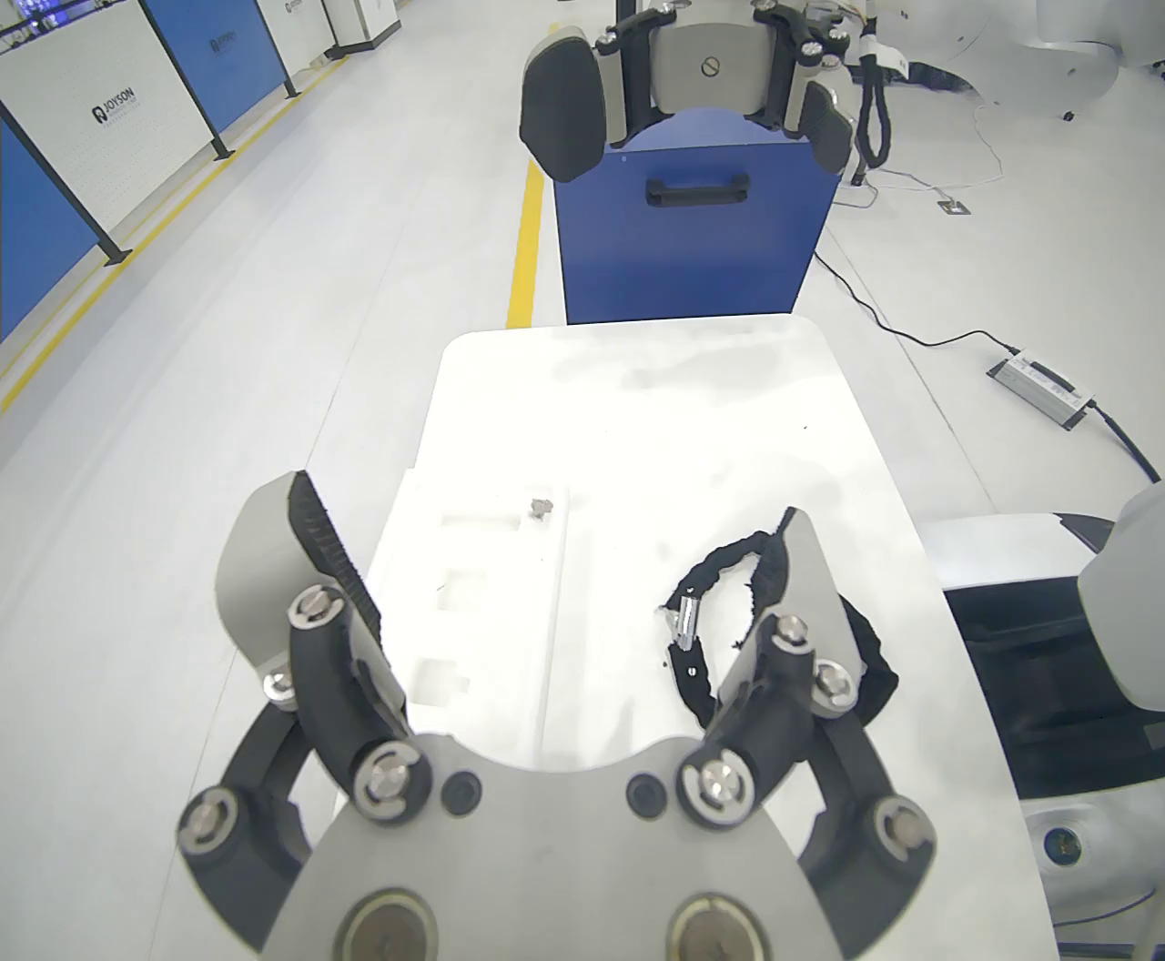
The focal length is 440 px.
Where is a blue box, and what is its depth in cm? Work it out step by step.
Location: (637, 258)
Opposite edges: (558, 220), (829, 206)
Apparent size = √((829 - 558)² + (220 - 206)²) = 271 px
Physical size ≈ 40.8 cm
Distance from the camera = focal length · physical size / apparent size = 440 · 40.8 / 271 = 66.2 cm
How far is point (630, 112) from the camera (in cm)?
21.8
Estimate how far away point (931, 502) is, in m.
1.142
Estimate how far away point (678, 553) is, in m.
0.488
